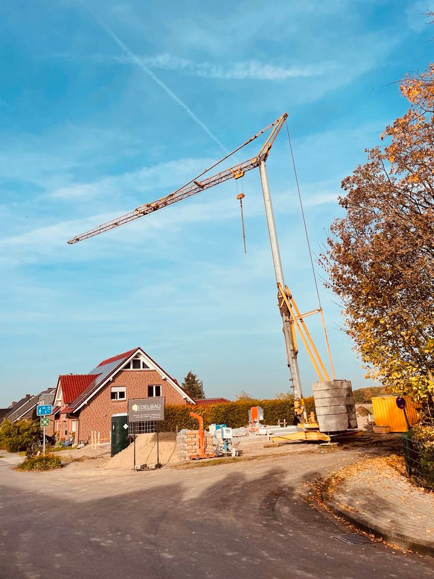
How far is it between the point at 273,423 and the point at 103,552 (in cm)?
3550

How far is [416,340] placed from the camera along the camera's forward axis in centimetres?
1136

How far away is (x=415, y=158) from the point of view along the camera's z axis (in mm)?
11117

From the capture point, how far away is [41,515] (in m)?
10.8

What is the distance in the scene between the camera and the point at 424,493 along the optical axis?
974cm

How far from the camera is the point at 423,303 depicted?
442 inches

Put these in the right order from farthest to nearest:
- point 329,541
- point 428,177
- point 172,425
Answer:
point 172,425
point 428,177
point 329,541

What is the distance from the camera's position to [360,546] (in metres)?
7.28

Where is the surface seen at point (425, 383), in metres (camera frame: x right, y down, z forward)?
(5.04, 2.28, 10.73)

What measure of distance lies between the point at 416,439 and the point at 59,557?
8.27 meters

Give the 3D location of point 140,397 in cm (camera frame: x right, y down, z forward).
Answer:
(-683, 956, 3947)

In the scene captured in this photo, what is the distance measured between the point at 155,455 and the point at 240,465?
18.3 feet

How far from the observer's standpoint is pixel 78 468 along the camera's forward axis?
2200 centimetres

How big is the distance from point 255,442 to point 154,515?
722 inches

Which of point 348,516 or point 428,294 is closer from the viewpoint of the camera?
point 348,516

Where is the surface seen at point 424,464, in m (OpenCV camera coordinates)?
(4.74, 3.99, 10.16)

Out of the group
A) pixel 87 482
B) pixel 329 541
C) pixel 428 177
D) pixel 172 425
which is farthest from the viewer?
pixel 172 425

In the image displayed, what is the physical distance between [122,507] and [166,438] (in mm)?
14479

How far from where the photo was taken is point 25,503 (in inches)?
498

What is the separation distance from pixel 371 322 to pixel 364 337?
458mm

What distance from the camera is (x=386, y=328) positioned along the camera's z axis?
1187 centimetres

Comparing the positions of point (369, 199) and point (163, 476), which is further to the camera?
point (163, 476)
